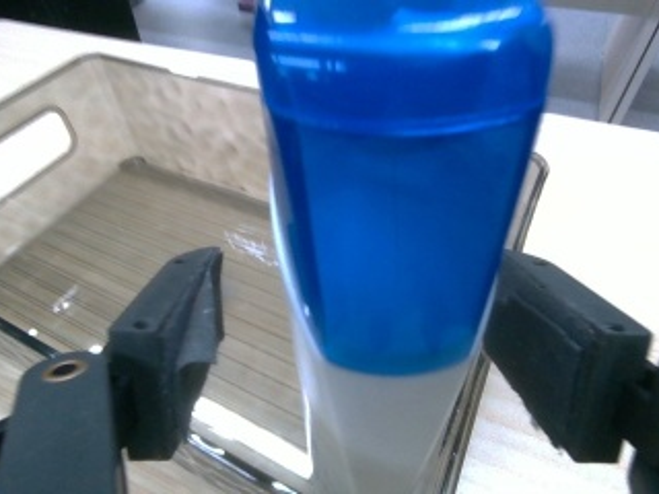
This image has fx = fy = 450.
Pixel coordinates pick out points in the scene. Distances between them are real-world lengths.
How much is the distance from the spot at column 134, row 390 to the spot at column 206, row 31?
about 217.4cm

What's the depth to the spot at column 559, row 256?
about 24.8cm

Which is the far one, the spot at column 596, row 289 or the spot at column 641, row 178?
the spot at column 641, row 178

